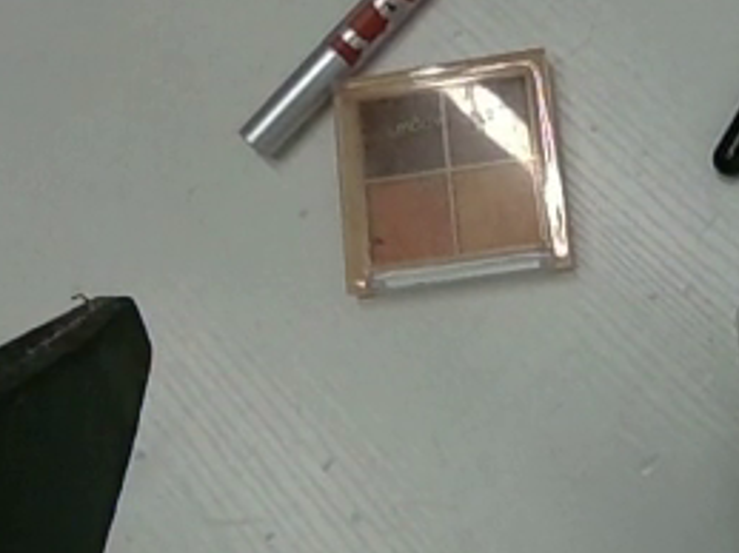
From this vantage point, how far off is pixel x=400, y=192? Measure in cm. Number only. 34.1
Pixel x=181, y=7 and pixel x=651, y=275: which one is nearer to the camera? pixel x=651, y=275
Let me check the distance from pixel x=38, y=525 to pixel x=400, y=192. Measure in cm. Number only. 22.9
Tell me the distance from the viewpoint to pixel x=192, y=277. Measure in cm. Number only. 36.0
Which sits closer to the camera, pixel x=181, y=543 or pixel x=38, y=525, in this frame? pixel x=38, y=525
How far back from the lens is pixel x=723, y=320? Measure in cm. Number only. 31.3
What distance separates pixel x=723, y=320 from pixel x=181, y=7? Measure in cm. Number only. 20.3
